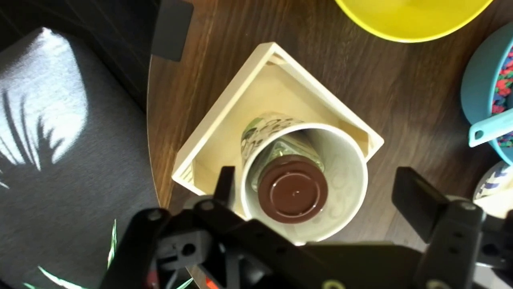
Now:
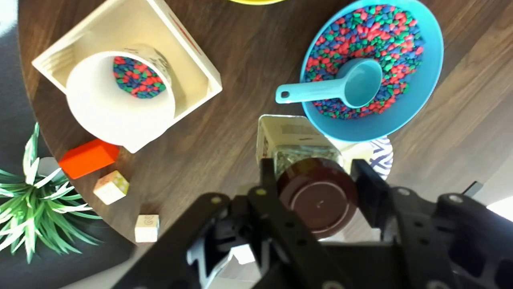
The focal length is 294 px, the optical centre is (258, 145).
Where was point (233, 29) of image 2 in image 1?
[373, 77]
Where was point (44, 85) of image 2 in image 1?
[177, 195]
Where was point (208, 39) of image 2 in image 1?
[347, 97]
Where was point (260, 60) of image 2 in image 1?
[405, 104]
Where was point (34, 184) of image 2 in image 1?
out of view
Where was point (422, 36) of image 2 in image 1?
out of view
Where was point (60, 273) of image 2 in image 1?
out of view
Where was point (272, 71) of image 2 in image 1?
[419, 112]
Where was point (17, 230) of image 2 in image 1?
out of view
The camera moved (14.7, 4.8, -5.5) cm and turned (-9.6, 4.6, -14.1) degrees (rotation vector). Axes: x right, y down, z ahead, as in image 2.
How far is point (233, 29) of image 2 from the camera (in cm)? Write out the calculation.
Match in image 1: (373, 77)
Lens distortion: small
Corrected for the turn = (373, 77) rotated by (9.6, -4.6, 14.1) degrees = (370, 54)
Shift in x = 370 - 233 = 137 px
Pixels from centre = 370 - 258 = 112 px
Depth = (focal length · move right - pixels from centre · move ahead) / shift = (294 · 14.7 - 112 · (-5.5)) / 137 = (4321.8 - (-616)) / 137 = 4937.8 / 137 = 36.0 cm
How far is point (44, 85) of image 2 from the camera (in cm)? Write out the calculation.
Match in image 1: (177, 195)
Lens distortion: small
Corrected for the turn = (177, 195) rotated by (9.6, -4.6, 14.1) degrees = (148, 122)
Shift in x = 148 - 44 = 104 px
Pixels from centre = 148 - 258 = -110 px
Depth = (focal length · move right - pixels from centre · move ahead) / shift = (294 · 14.7 - (-110) · (-5.5)) / 104 = (4321.8 - 605) / 104 = 3716.8 / 104 = 35.7 cm
